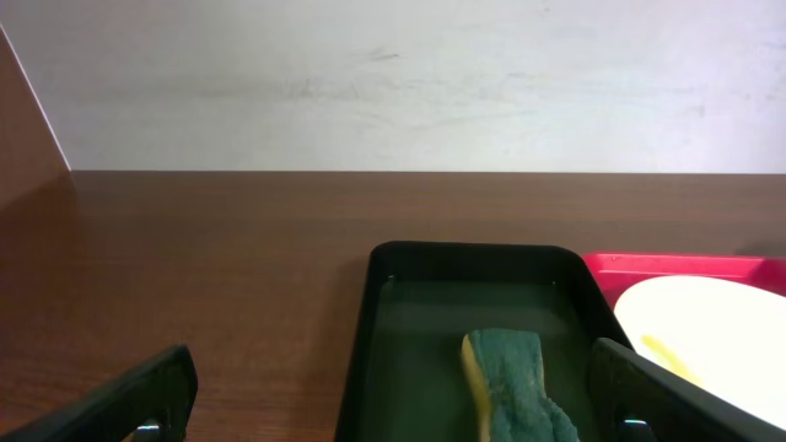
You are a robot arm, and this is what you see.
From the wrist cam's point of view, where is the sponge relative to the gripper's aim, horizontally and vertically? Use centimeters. right 7.4, down 13.1
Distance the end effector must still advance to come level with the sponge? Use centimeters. 8.7
